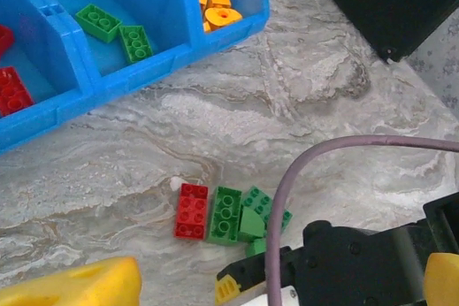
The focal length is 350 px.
How far in front of the tool tip does the red lego seen at [11, 97] sit along the gripper's pointing direction, ignoring sideways offset?
A: 1222 millimeters
B: 582 millimeters
C: 277 millimeters
=> C
State the lateral offset of the red lego seen at [11, 97] with respect to the gripper tips.
A: right 285 millimeters
B: left 285 millimeters
=> B
